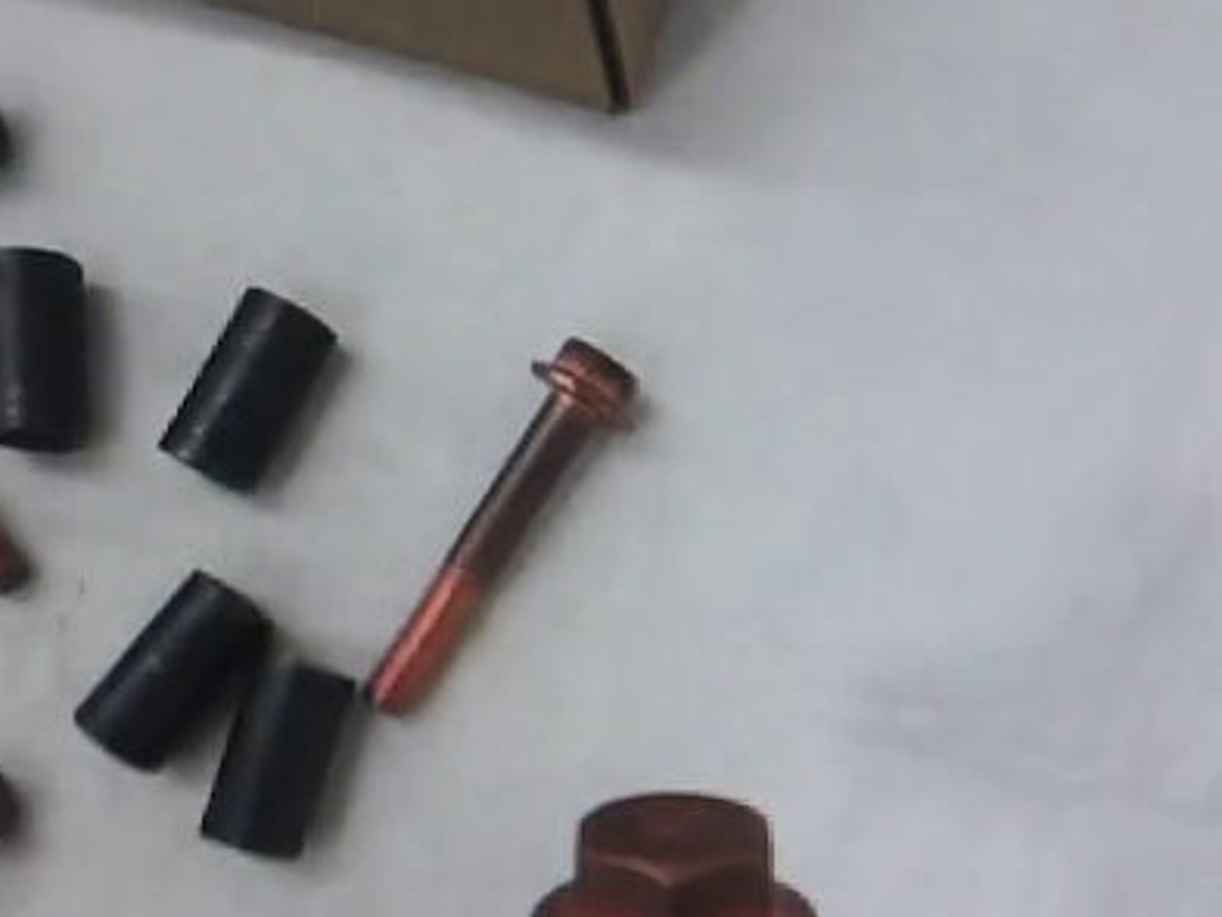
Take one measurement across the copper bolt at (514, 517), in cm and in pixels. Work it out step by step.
Actual size ~ 6.6 cm
Endpoints: (419, 703), (599, 352)
Apparent size = sqrt((599 - 419)**2 + (703 - 352)**2) = 394 px
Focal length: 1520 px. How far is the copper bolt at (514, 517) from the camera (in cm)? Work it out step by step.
Distance = focal length * actual size / apparent size = 1520 * 6.6 / 394 = 25.5 cm
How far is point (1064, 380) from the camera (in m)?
0.250
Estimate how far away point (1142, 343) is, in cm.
24.9
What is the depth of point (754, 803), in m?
0.250
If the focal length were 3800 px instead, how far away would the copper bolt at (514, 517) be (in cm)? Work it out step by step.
Distance = focal length * actual size / apparent size = 3800 * 6.6 / 394 = 63.7 cm
